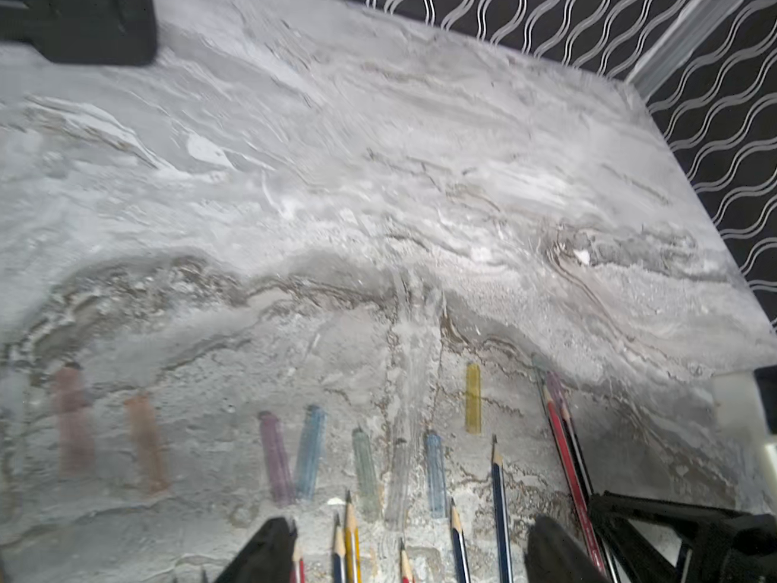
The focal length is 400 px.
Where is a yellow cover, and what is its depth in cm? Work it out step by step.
Location: (473, 398)
Endpoints: (472, 362), (473, 434)
Size in the image = √((473 − 472)² + (434 − 362)²) = 72 px
True size ≈ 4.9 cm
Depth = focal length × true size ÷ size in the image = 400 × 4.9 ÷ 72 = 27.2 cm
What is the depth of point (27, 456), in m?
0.182
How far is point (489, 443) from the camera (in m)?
0.278
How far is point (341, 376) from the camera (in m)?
0.255
